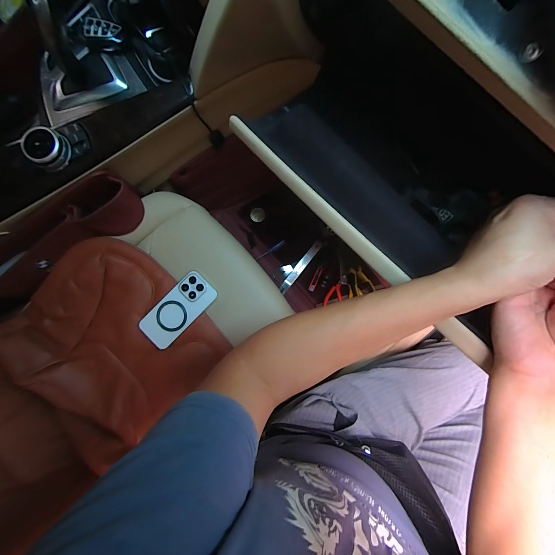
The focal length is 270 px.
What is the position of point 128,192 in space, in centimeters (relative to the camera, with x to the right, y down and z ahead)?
(-26.5, -15.1, 46.8)

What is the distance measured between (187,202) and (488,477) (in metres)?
0.590

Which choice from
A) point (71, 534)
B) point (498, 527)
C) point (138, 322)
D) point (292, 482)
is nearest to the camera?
point (71, 534)

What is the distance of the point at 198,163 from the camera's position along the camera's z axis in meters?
0.565

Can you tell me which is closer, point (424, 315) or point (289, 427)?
point (424, 315)

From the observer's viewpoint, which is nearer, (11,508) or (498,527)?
(498,527)

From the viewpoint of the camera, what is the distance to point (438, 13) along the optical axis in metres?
0.180

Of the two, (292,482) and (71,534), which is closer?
(71,534)

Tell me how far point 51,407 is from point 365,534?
1.971 feet

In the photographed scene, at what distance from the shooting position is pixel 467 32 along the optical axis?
0.584 ft

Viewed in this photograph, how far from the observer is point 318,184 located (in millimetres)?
311

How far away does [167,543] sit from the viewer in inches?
5.76

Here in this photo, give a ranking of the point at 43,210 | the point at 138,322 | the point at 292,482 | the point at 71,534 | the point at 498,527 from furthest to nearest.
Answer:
the point at 138,322 → the point at 43,210 → the point at 498,527 → the point at 292,482 → the point at 71,534

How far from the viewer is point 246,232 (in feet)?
2.384

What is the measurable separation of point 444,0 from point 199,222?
0.432 m

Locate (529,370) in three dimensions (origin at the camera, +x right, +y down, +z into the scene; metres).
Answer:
(0.241, 0.090, 0.259)

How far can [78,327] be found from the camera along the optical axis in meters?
0.524

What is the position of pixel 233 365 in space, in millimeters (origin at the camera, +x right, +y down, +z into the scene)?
(-46, 93, 278)

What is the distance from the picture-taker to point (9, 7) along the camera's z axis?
42.9cm

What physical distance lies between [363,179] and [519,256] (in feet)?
0.555

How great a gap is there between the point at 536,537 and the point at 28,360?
785 mm

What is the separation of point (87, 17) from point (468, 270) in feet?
2.212

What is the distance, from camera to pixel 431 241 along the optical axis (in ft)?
1.061
